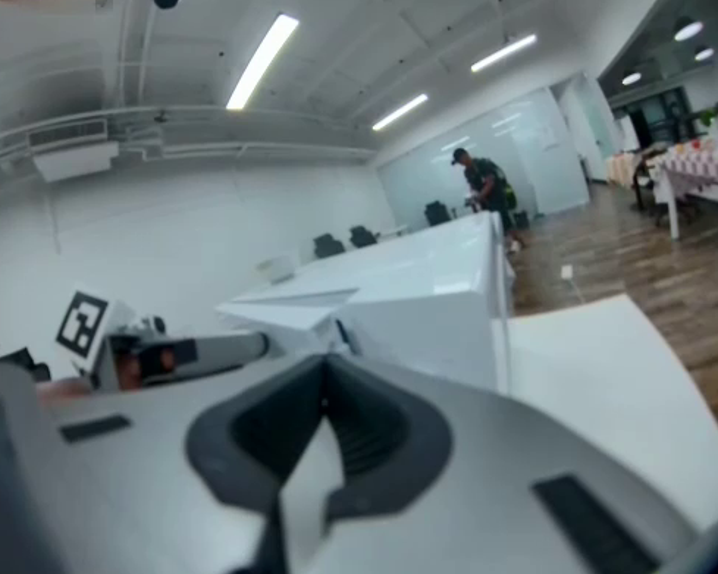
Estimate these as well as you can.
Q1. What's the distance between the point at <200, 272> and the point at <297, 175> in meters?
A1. About 2.5 metres.

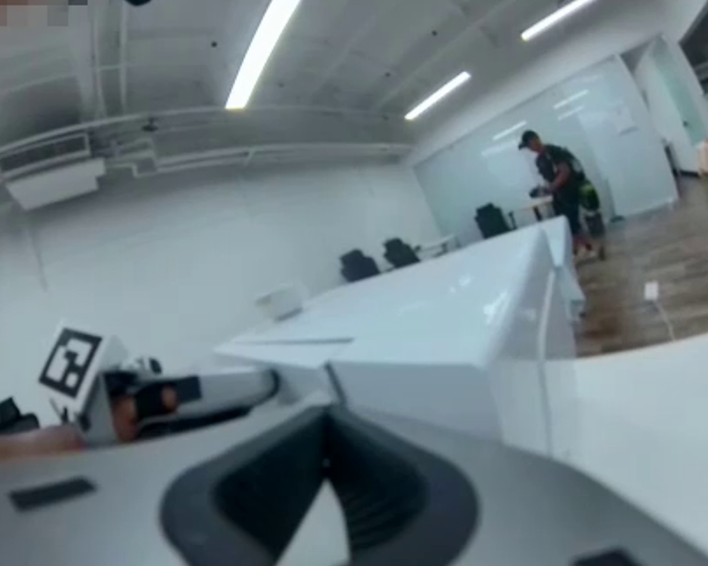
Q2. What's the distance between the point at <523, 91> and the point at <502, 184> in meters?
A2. About 1.7 metres.

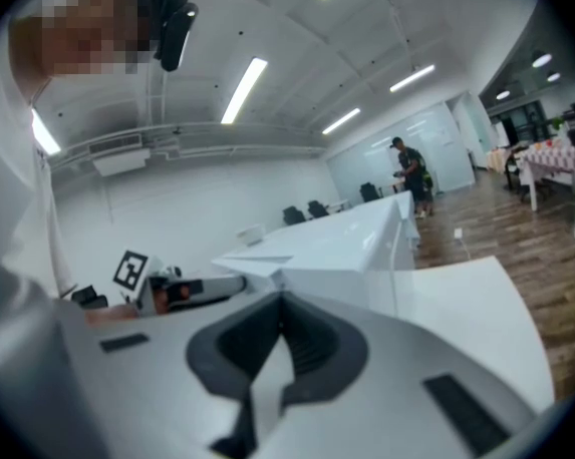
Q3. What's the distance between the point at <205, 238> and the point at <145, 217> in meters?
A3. About 1.2 metres.

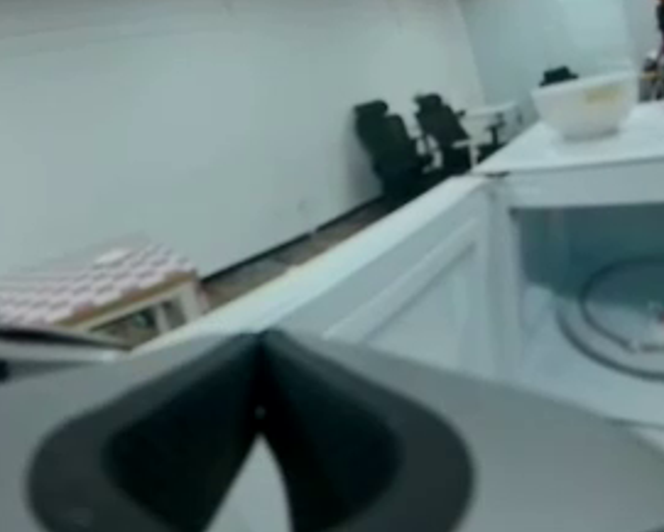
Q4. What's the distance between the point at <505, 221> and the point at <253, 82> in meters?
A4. About 3.1 metres.

